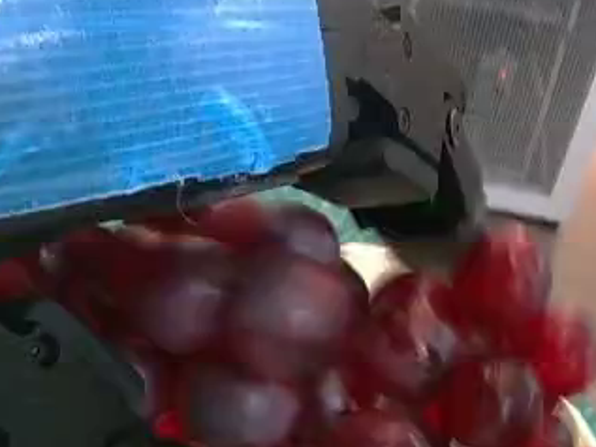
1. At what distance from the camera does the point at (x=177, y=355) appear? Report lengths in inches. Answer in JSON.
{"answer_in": 4.1}
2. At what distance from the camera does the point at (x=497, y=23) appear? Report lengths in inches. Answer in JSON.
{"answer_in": 57.4}
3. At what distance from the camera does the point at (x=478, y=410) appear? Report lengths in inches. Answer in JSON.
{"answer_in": 4.0}
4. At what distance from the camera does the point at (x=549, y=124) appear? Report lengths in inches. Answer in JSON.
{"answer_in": 61.3}
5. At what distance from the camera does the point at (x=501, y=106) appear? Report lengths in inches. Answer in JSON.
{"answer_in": 61.2}
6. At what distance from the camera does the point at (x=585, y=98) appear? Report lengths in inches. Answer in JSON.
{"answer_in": 59.1}
